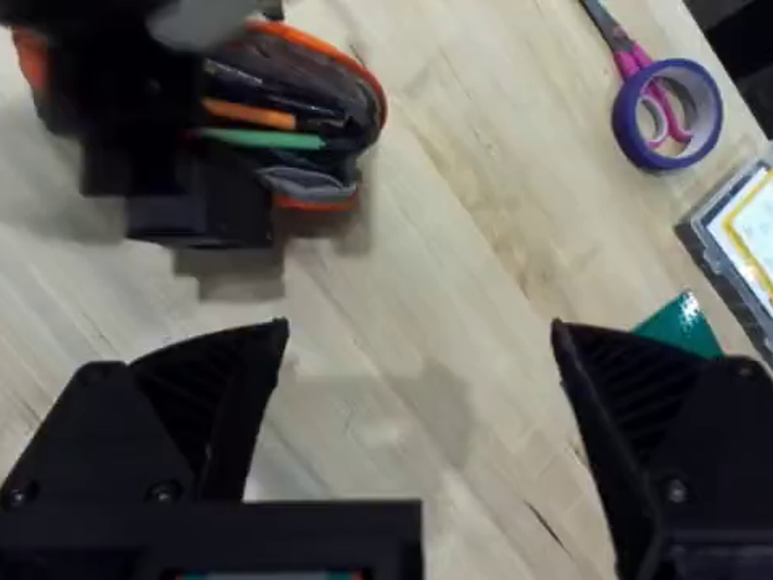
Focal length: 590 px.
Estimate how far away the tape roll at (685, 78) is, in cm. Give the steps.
Real size ~ 10.4 cm
Opposite edges: (612, 121), (722, 107)
Size in the image = sqrt((722 - 612)**2 + (121 - 107)**2) = 111 px
Depth = focal length * real size / size in the image = 590 * 10.4 / 111 = 55.3 cm
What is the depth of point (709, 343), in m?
0.553
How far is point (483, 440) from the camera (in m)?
0.482
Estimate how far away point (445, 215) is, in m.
0.486
